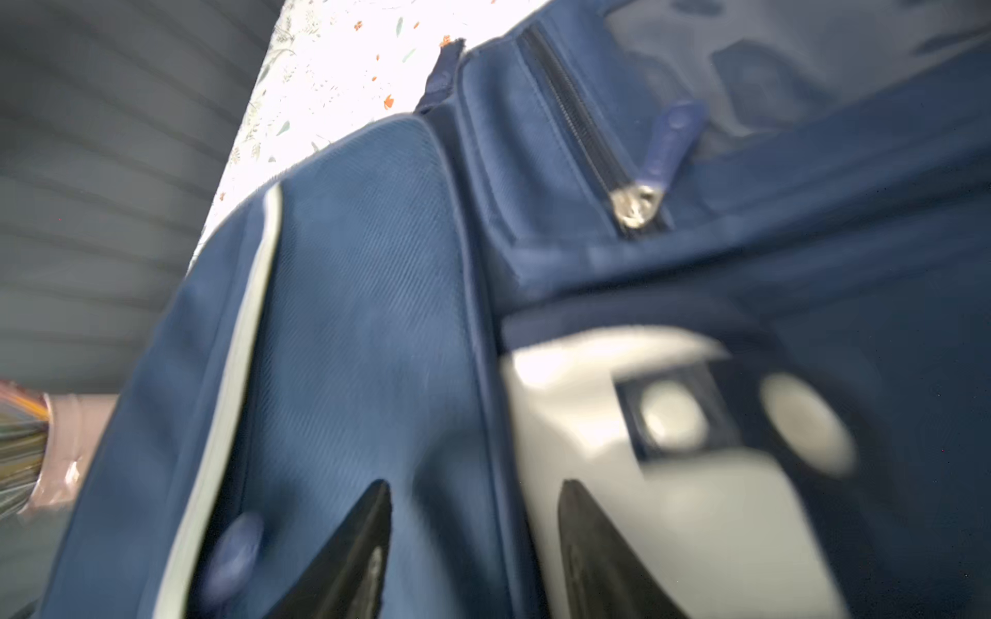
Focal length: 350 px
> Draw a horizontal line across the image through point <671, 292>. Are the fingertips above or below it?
below
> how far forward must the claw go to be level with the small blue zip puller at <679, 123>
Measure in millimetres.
51 mm
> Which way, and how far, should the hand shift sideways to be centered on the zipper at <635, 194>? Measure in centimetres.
right 4.6 cm
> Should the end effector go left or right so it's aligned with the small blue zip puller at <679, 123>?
right
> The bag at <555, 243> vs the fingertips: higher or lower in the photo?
higher
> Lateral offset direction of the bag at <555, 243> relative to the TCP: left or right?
right
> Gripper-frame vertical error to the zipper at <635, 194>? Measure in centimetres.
up 6.8 cm
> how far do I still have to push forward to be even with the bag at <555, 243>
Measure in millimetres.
38 mm
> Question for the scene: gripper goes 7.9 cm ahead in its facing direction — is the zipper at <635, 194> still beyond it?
no
